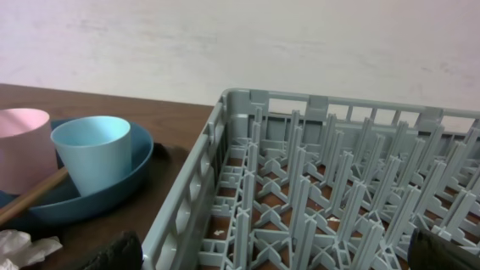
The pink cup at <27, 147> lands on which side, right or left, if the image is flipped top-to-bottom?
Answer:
left
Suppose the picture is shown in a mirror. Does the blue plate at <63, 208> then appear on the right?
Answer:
yes
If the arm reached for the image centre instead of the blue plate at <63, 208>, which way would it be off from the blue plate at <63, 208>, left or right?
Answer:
right
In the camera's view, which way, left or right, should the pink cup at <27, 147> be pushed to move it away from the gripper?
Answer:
left
